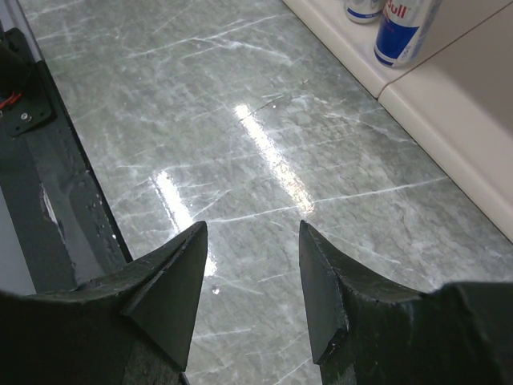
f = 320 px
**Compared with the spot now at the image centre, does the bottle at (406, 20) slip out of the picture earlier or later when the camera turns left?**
Earlier.

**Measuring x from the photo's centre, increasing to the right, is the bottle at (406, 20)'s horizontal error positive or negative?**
Positive.

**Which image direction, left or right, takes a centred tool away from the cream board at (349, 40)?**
Left.

